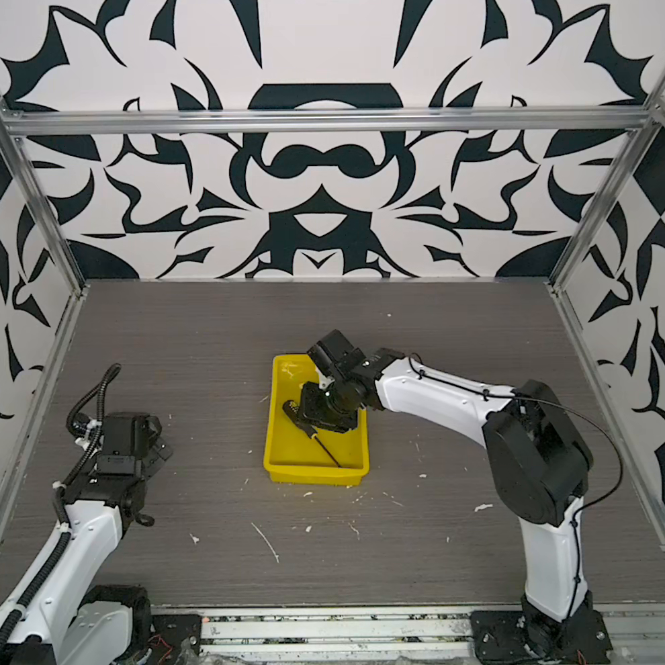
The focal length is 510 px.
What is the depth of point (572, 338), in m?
1.18
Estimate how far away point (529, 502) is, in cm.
53.0
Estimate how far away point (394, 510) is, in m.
0.89
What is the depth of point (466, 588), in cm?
80.0
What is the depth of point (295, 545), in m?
0.85
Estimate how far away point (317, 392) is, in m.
0.86
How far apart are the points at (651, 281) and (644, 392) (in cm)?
21.3
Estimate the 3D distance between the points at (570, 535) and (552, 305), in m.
0.78
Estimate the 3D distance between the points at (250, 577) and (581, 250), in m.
1.00
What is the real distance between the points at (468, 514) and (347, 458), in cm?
22.7
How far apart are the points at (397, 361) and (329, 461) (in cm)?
30.5
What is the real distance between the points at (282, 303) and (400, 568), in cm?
67.8
